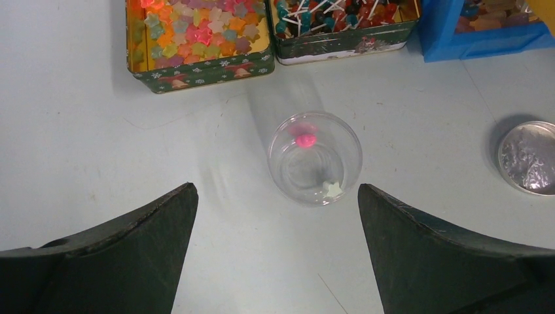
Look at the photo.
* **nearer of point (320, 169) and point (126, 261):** Point (126, 261)
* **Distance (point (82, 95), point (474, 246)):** 46 centimetres
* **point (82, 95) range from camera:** 38 centimetres
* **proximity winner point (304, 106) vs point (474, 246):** Point (474, 246)
